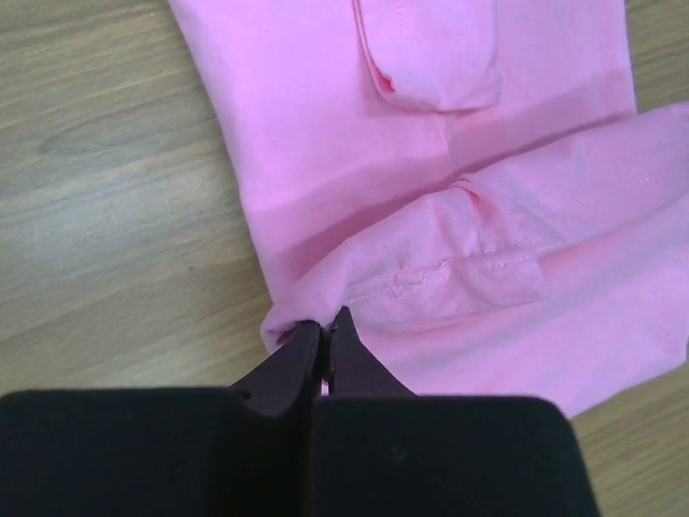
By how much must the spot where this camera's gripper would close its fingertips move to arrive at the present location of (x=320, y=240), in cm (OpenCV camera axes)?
(-0.6, -2.9, 3.7)

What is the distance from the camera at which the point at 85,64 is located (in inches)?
6.64

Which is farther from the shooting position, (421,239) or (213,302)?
(213,302)

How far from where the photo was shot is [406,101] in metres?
0.178

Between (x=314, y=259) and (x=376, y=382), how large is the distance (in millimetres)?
110

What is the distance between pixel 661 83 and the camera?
0.229m

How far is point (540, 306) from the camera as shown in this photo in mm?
207

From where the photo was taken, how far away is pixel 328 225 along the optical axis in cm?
18.6

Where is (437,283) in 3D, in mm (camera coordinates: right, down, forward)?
(34, 7, 157)

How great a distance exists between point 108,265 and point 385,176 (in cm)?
12.9

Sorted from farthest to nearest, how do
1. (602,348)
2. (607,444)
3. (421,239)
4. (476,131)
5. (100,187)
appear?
1. (607,444)
2. (602,348)
3. (476,131)
4. (100,187)
5. (421,239)

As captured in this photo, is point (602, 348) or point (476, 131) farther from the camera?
point (602, 348)

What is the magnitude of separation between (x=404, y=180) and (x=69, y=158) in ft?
0.468

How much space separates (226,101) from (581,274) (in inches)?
7.12

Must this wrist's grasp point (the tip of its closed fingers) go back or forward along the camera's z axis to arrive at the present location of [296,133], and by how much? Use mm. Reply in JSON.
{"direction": "forward", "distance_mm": 26}

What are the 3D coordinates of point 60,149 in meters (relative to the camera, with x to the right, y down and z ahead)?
(-0.119, -0.047, 0.173)

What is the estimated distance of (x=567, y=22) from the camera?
0.205 meters

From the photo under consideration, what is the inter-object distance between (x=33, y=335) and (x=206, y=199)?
3.79 inches

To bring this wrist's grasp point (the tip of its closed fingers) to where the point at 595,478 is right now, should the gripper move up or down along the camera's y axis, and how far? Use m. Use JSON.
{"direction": "down", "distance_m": 0.124}

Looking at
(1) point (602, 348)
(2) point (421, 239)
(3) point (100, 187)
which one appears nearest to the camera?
(2) point (421, 239)

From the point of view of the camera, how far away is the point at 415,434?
31 mm

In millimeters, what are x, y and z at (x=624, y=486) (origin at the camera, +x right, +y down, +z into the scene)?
(190, 152, 285)

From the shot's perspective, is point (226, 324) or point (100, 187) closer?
point (100, 187)

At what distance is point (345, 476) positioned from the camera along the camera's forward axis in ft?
0.096

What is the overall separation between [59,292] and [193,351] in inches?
2.47

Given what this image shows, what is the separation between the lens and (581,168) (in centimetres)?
17.6

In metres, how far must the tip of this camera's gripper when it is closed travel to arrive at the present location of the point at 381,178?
0.072
